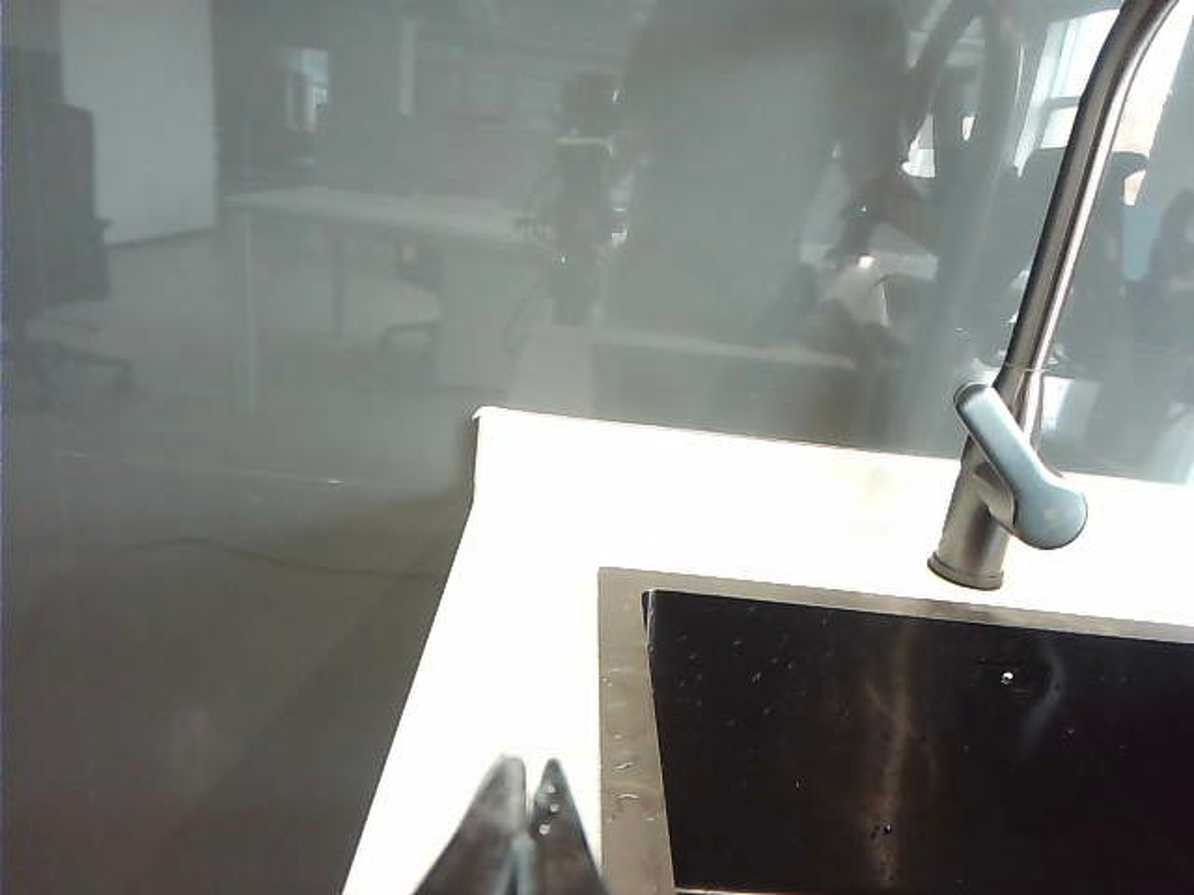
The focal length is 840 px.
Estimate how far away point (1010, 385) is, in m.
0.507
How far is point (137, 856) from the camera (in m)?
0.709
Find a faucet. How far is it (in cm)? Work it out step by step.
Pixel: (1010, 495)
Endpoints: (998, 586), (1085, 90)
Span in pixels = sqrt((1085 - 998)**2 + (586 - 90)**2) = 504 px
True span ~ 29.5 cm
Depth = focal length * true span / span in pixels = 840 * 29.5 / 504 = 49.2 cm
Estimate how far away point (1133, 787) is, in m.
0.524
